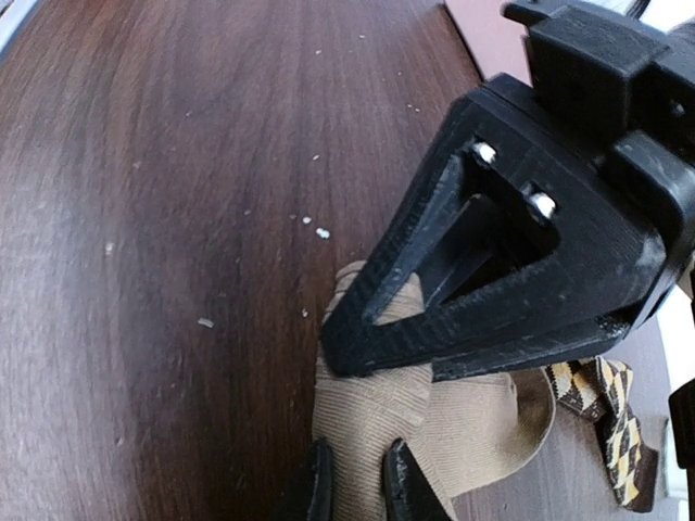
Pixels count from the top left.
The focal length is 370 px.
What's the depth of pixel (651,357) in this frame?
33.7 centimeters.
Pixel (623,135) or pixel (500,396), which one's closer?
Pixel (623,135).
In this image, which is closer: pixel (232,73) or pixel (359,118)?
Pixel (232,73).
In this picture, how far from the camera is pixel (113,446)?
6.8 centimeters.
From pixel (500,396), how far is pixel (121,365)?
14.2 centimeters.
How far does pixel (121,365) lie from the point of view of this shot?
7.7 centimeters.
How far off is pixel (623,135) from pixel (651,357)?
44.3 centimeters.
